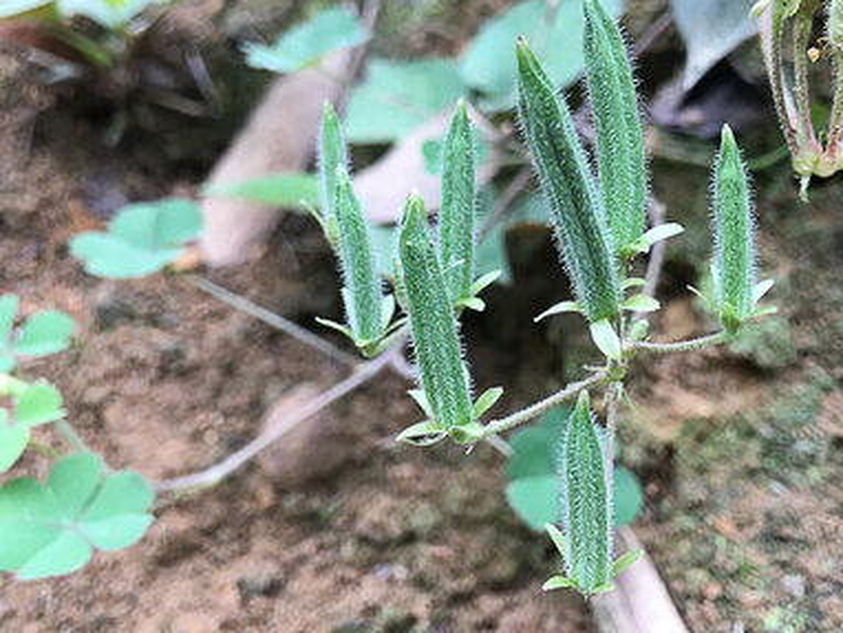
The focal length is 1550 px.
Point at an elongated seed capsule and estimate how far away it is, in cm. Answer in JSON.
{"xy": [568, 188], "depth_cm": 7.9}
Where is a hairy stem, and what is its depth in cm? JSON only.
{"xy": [777, 73], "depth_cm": 8.6}
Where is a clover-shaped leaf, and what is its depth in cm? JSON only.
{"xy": [140, 239], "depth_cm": 11.2}
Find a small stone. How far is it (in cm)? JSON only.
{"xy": [303, 442], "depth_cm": 10.5}
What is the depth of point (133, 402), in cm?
10.9
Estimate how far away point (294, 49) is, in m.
0.116
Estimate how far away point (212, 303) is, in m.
0.116
